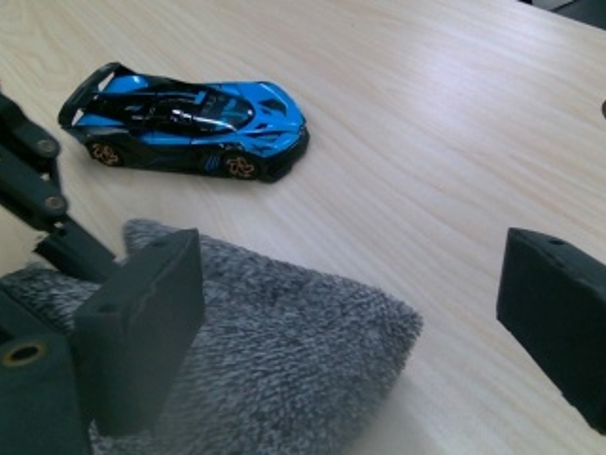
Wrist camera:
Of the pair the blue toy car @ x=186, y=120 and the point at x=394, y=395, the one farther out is the blue toy car @ x=186, y=120.
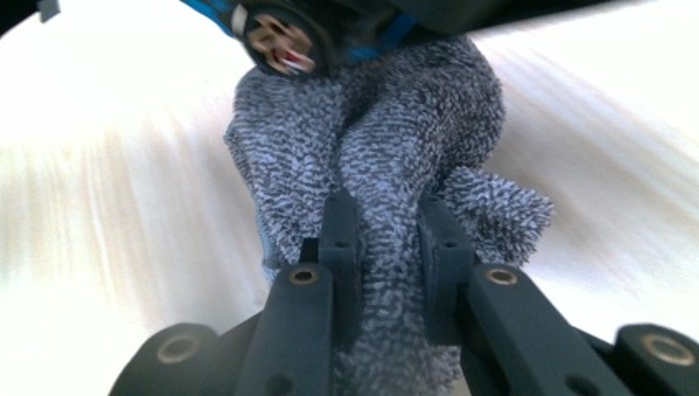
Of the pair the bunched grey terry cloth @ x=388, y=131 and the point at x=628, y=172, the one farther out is the point at x=628, y=172.
